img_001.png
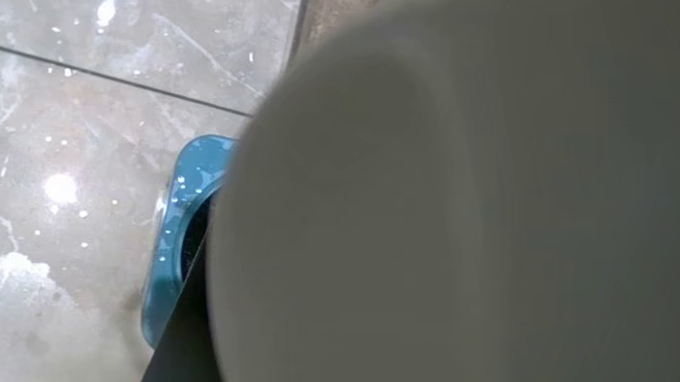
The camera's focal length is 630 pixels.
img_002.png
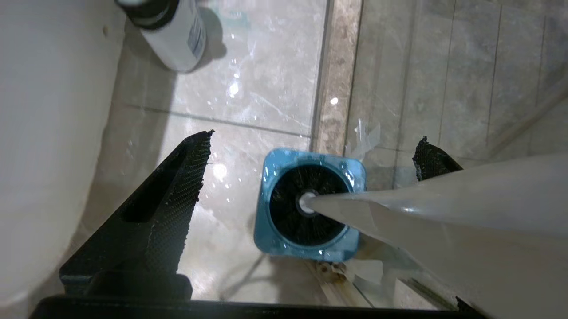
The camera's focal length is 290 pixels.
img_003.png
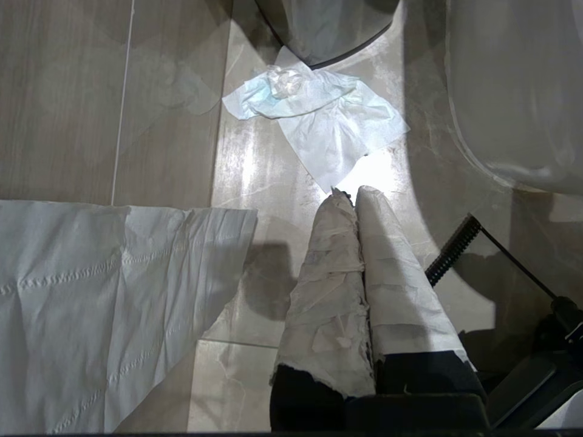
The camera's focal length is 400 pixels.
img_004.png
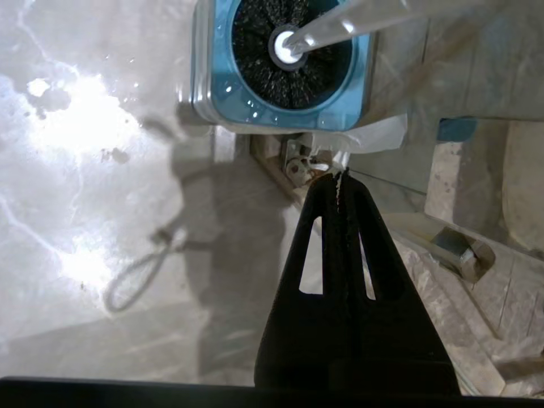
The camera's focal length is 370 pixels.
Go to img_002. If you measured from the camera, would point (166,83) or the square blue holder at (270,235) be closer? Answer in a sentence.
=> Of point (166,83) and the square blue holder at (270,235), the lower depth value goes to the square blue holder at (270,235).
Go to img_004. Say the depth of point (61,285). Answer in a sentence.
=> The range from the camera to point (61,285) is 389 mm.
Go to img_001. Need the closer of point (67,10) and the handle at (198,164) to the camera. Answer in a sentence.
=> Between point (67,10) and the handle at (198,164), the one more in the foreground is the handle at (198,164).
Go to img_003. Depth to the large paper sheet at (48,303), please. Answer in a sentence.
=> The z-distance from the camera to the large paper sheet at (48,303) is 128 mm.
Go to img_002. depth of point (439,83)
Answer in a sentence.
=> Point (439,83) has a depth from the camera of 462 mm.
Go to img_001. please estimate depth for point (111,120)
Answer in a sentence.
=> Point (111,120) is at a depth of 433 mm.
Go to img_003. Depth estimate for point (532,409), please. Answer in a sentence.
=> The camera sees point (532,409) at a depth of 367 mm.
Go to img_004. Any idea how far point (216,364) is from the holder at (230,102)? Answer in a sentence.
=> From point (216,364) to the holder at (230,102) it is 359 mm.
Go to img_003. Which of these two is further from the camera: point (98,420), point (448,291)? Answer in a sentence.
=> For point (98,420) versus point (448,291), the deeper object is point (448,291).
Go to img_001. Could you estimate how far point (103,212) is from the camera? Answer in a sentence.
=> The depth of point (103,212) is 431 mm.
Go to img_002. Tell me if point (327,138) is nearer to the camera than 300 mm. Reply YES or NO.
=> NO
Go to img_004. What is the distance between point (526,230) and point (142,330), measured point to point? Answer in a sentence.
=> The segment joining point (526,230) and point (142,330) has a length of 398 mm.
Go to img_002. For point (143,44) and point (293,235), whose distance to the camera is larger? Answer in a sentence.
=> Comparing point (293,235) and point (143,44), the more distant object is point (143,44).
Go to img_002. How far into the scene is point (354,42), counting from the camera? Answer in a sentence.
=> From the lens, point (354,42) is about 415 mm away.
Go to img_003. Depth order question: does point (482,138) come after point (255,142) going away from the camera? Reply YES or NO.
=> NO
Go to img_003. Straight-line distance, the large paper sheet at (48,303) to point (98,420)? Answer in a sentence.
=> The straight-line distance between the large paper sheet at (48,303) and point (98,420) is 72 mm.
